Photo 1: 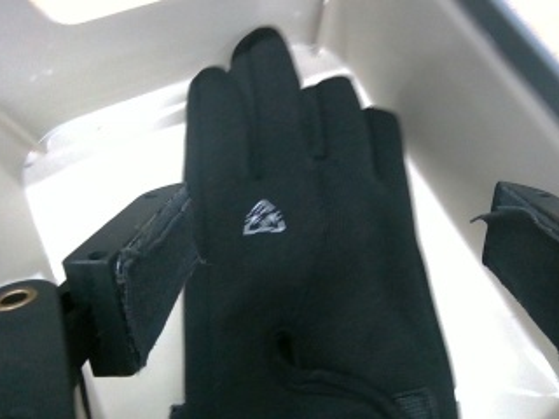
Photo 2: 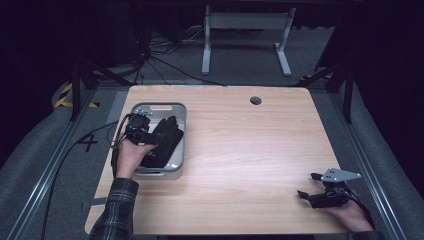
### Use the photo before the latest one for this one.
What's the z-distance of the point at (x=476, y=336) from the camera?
about 16.8 centimeters

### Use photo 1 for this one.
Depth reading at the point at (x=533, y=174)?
about 13.4 centimeters

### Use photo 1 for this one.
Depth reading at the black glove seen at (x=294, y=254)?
about 16.0 centimeters

